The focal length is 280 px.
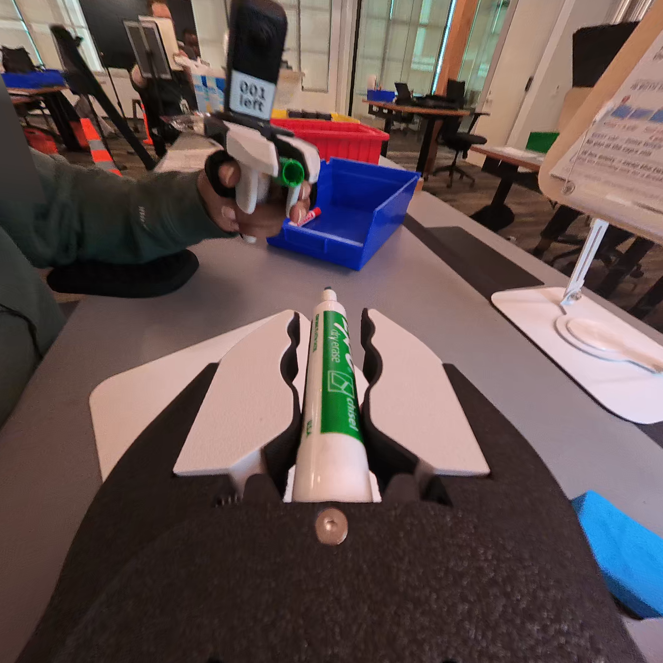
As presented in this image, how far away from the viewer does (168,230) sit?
342mm

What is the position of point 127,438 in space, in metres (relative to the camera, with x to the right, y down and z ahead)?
(-0.169, 0.089, 0.230)

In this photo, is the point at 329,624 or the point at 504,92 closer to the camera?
the point at 329,624

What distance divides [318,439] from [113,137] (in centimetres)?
583.2

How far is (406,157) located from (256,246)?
199.45 inches

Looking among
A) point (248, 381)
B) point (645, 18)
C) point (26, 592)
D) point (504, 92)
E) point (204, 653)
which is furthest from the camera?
point (504, 92)

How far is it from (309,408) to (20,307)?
1.156 feet

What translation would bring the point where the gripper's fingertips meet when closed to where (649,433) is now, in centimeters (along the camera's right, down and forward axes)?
(30.7, 10.6, 12.4)

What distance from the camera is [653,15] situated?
0.278m

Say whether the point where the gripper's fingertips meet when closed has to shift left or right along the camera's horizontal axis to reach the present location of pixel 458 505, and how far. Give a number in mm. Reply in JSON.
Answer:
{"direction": "right", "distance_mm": 26}

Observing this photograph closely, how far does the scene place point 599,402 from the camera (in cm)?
29.1

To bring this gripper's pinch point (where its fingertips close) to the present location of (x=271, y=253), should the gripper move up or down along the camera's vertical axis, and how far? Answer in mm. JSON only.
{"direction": "up", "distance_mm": 128}

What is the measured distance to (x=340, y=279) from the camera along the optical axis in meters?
0.439

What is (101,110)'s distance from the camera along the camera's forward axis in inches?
140.96

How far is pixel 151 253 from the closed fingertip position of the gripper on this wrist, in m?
0.345

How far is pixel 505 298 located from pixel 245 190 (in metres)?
0.393

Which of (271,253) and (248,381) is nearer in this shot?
(248,381)

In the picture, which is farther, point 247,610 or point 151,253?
point 151,253

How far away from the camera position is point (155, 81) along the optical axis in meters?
2.102

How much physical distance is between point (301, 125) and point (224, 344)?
0.927 meters

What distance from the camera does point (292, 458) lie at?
0.256ft

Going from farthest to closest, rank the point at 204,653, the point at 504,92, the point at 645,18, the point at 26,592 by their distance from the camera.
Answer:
the point at 504,92 → the point at 645,18 → the point at 26,592 → the point at 204,653

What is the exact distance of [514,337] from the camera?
36.1 centimetres

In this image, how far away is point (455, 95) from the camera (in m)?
3.475

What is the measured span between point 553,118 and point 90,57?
269.24 inches

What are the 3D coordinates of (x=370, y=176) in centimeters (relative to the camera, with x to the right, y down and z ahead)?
(8.5, -34.3, 61.5)

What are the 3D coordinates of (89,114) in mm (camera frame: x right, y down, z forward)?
(-2203, -1977, 2537)
